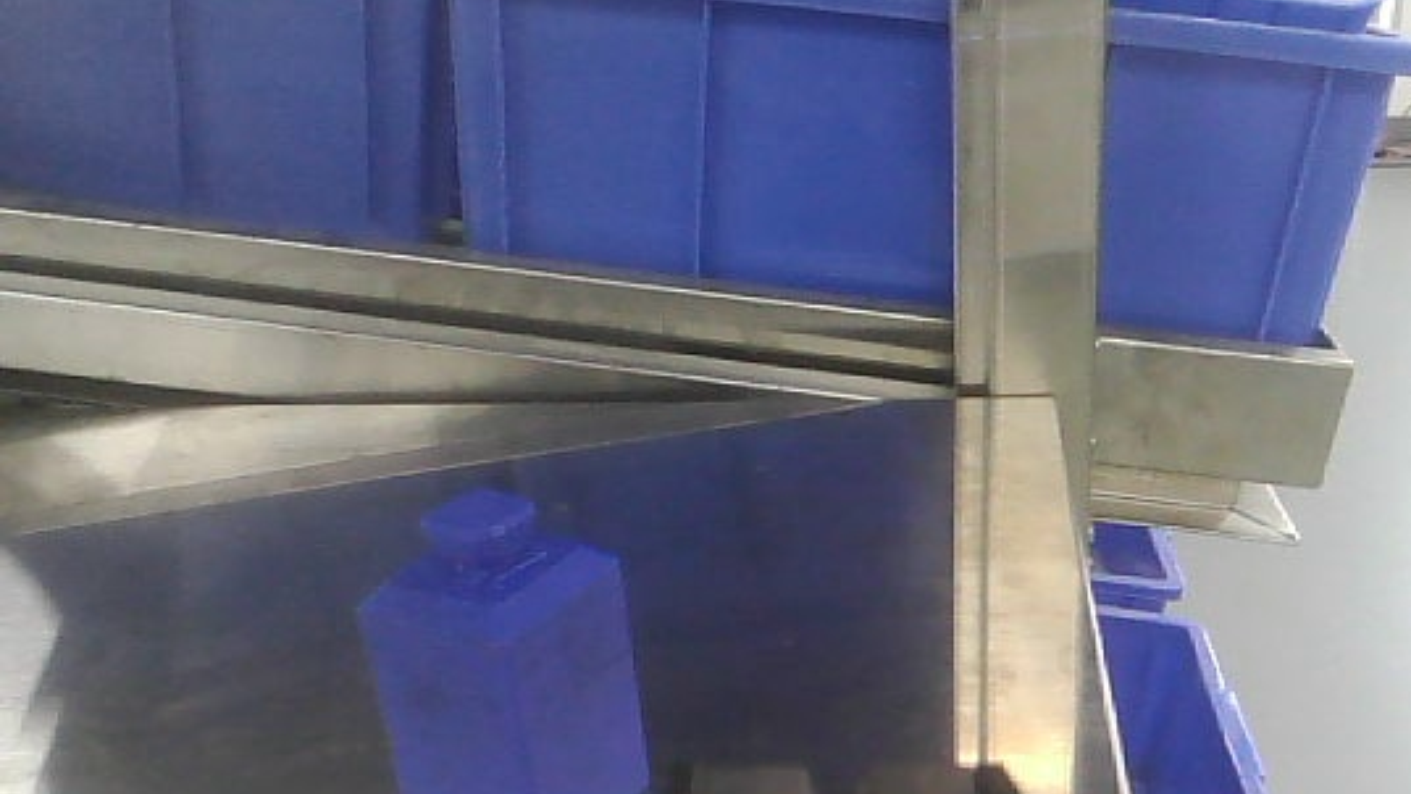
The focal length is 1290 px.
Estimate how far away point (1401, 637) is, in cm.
212.8
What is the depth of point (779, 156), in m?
0.634
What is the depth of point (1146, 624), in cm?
128.3
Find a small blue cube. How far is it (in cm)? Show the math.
Position in the image: (500, 637)
Edges: (386, 713), (632, 658)
Apparent size = sqrt((632 - 386)**2 + (713 - 658)**2) = 252 px
Real size ~ 6.0 cm
Distance from the camera = focal length * real size / apparent size = 1290 * 6.0 / 252 = 30.7 cm
